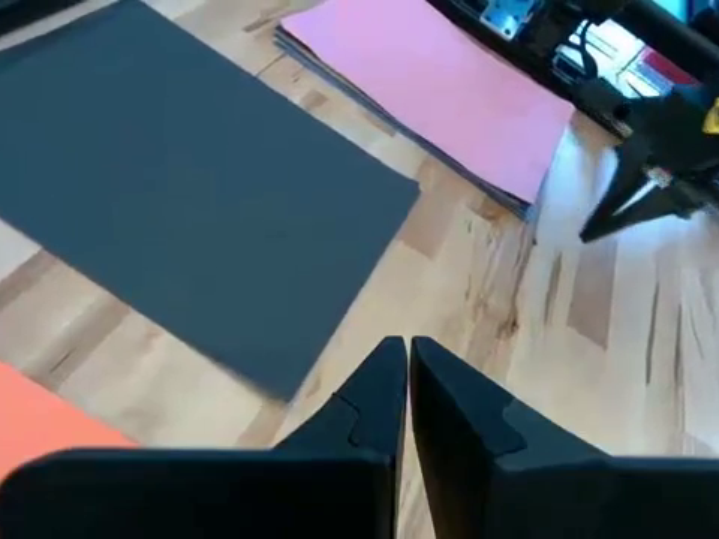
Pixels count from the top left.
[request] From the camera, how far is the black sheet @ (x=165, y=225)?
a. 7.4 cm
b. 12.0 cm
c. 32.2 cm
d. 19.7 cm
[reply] c
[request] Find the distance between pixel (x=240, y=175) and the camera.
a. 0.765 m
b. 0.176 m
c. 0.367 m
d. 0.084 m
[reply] c
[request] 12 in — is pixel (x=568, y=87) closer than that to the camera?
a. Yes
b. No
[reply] b
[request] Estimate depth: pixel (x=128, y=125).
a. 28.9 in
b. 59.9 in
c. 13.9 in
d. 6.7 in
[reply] c
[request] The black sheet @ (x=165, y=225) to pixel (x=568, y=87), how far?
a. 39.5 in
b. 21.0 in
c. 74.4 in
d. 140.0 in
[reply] b
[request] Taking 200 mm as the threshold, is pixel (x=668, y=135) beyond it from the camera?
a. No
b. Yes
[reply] b
